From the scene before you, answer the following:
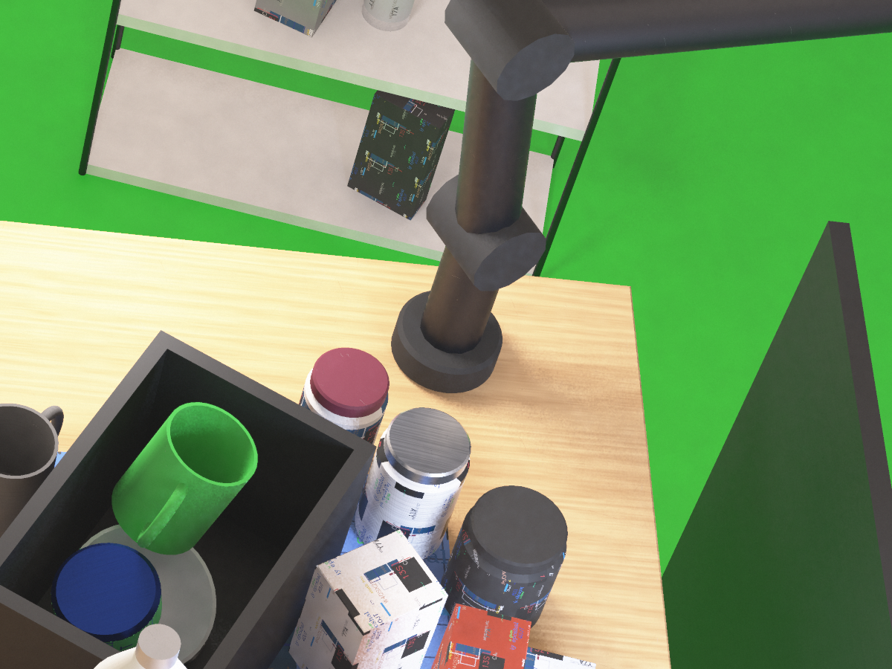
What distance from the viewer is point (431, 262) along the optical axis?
411.0cm

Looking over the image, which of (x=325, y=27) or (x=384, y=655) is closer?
(x=384, y=655)

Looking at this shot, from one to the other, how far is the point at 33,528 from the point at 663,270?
1.723 m

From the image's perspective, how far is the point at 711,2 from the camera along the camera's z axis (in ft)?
8.843

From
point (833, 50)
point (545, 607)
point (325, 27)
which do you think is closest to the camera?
point (545, 607)

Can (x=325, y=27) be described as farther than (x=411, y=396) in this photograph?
Yes

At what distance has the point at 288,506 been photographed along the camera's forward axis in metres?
2.769

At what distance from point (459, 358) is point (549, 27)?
436 mm

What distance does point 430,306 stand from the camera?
9.603 ft

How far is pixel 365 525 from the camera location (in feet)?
9.246

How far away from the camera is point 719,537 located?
3289 mm

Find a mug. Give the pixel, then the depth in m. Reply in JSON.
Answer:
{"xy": [25, 455], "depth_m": 2.774}

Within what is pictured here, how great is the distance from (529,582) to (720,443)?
132.0cm

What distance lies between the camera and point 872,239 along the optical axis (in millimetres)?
4296

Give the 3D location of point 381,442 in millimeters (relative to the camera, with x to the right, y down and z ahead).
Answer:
(-53, 89, 2771)

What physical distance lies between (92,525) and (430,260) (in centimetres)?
138.8

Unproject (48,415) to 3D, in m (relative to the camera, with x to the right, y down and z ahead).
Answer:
(-0.324, 0.066, 2.746)

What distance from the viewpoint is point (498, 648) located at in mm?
2469
